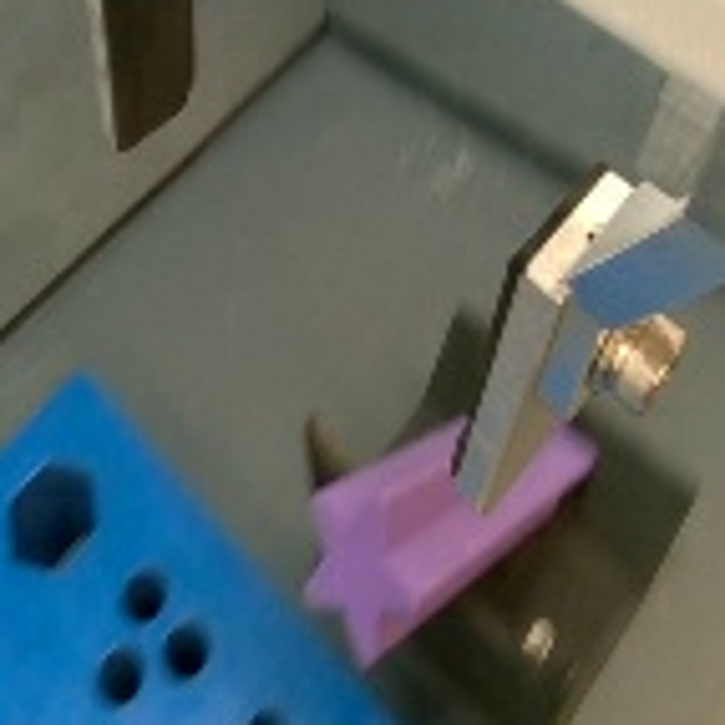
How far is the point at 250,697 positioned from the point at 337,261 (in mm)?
220

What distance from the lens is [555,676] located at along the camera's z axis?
269 millimetres

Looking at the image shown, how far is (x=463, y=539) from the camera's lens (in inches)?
10.58

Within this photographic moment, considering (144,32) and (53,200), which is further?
(53,200)

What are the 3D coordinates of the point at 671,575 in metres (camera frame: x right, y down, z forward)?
(0.133, 0.070, 0.363)

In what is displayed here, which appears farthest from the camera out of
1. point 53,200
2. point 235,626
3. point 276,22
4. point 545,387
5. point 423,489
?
point 276,22

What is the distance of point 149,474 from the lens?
13.28 inches

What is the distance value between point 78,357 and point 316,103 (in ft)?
0.660

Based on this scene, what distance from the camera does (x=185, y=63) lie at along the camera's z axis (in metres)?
0.143

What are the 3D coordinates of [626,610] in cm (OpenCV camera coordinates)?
(11.0, 7.9, 34.8)

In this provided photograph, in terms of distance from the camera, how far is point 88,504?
14.11 inches

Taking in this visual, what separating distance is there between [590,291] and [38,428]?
12.01 inches

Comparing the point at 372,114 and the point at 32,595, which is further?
the point at 372,114

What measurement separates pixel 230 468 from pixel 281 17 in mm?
253

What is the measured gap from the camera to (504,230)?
1.526 feet

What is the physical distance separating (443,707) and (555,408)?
24.3cm

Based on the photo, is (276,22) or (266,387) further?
(276,22)

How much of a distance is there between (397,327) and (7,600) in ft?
0.738

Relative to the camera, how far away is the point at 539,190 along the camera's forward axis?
0.478 metres

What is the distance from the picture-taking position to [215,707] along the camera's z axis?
0.945ft

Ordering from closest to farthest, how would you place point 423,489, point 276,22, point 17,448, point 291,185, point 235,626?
point 423,489 → point 235,626 → point 17,448 → point 291,185 → point 276,22

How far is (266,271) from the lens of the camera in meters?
0.460

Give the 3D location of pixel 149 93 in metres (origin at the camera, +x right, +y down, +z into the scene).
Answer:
(-0.038, -0.036, 0.140)
